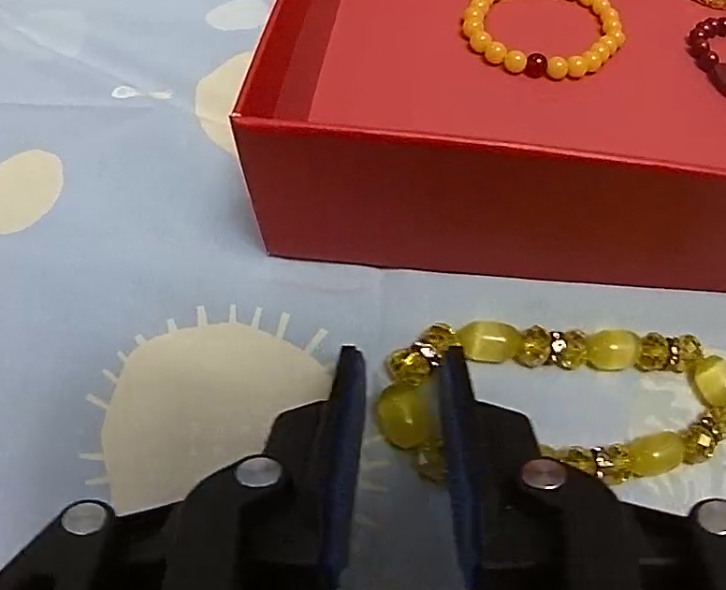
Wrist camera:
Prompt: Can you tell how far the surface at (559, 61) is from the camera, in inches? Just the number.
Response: 6.8

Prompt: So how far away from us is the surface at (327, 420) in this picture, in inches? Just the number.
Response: 3.9

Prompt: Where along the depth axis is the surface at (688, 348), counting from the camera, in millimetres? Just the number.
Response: 130

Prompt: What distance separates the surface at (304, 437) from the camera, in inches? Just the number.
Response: 3.8

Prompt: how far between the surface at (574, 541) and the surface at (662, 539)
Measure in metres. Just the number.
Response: 0.017

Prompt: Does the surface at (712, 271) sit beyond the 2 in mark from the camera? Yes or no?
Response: yes

